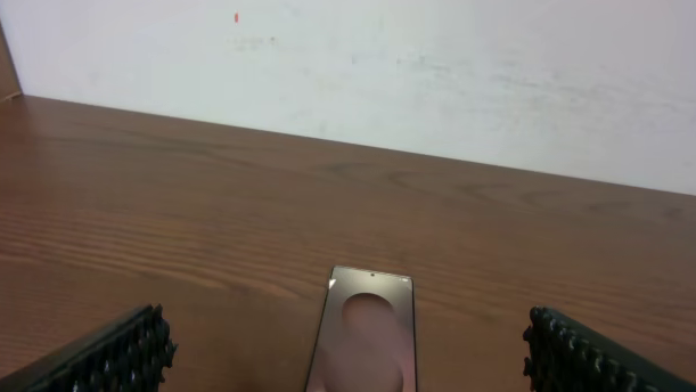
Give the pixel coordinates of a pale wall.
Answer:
[444, 70]

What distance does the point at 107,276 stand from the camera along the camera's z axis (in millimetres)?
310

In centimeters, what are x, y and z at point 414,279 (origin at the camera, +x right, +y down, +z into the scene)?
(6.4, 8.1, 35.6)

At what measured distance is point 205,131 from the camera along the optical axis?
576 mm

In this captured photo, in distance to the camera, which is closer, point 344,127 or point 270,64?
point 270,64

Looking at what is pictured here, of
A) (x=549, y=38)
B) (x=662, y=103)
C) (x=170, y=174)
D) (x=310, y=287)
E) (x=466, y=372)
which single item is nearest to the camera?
(x=466, y=372)

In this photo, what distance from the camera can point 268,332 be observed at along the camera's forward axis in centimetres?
28.5

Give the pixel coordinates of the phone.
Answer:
[366, 340]

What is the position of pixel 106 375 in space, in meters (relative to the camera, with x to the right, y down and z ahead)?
(-0.048, 0.036, 0.074)

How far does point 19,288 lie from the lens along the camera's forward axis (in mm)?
288

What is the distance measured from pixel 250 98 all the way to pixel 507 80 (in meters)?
0.391

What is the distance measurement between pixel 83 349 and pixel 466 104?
22.56 inches

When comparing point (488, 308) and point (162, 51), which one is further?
point (162, 51)

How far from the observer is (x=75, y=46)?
547mm

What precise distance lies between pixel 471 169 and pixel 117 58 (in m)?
0.566

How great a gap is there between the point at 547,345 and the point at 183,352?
0.821 feet

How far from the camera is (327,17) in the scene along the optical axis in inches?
20.16

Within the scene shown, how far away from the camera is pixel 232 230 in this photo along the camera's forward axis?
38.3cm

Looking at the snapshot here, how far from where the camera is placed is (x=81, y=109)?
584 mm
